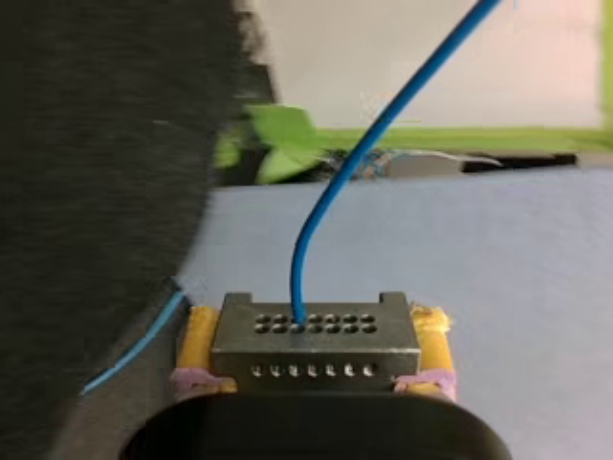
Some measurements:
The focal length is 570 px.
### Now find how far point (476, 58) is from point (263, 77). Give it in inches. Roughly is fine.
8 in.

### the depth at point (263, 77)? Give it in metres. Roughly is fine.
0.52 m.

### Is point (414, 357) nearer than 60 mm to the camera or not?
No.

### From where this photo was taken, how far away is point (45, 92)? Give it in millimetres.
329 mm.

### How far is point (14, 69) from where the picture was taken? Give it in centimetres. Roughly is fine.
32 cm.

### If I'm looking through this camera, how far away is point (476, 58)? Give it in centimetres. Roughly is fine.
41 cm.

